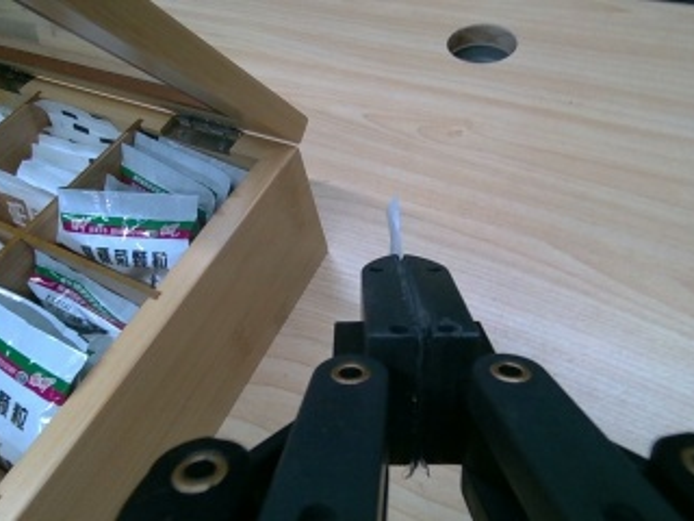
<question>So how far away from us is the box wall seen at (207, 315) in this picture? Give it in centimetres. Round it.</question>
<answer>17</answer>
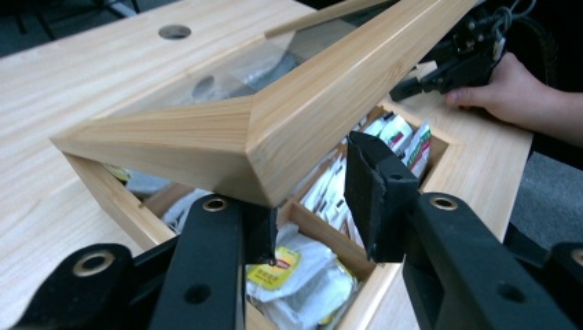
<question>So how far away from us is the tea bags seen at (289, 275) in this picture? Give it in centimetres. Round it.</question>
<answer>18</answer>
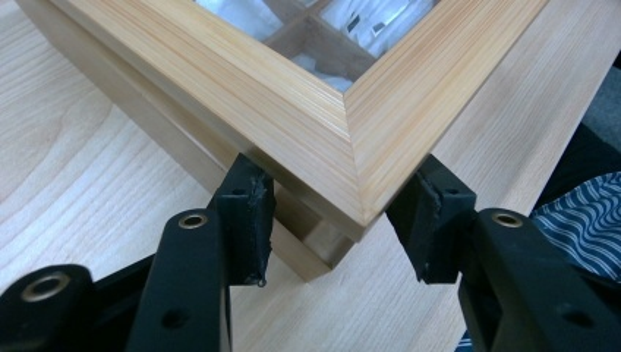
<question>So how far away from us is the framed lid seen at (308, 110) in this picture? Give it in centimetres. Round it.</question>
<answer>8</answer>
